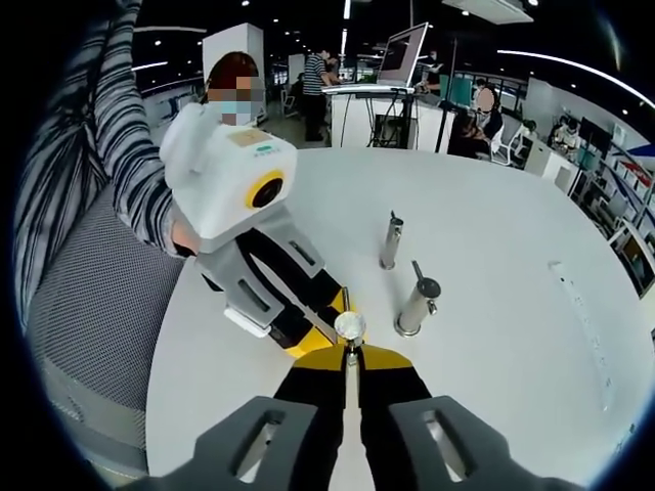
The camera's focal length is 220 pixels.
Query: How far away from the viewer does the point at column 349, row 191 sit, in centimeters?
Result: Roughly 36.8 cm.
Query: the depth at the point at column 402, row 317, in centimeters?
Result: Roughly 18.1 cm.
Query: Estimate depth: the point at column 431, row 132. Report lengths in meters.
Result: Roughly 1.714 m.
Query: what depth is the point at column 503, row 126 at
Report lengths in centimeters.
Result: Roughly 152.1 cm.
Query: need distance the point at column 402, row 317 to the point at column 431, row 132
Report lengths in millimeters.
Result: Roughly 2099 mm.
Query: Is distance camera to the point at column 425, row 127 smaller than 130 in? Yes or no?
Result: Yes.
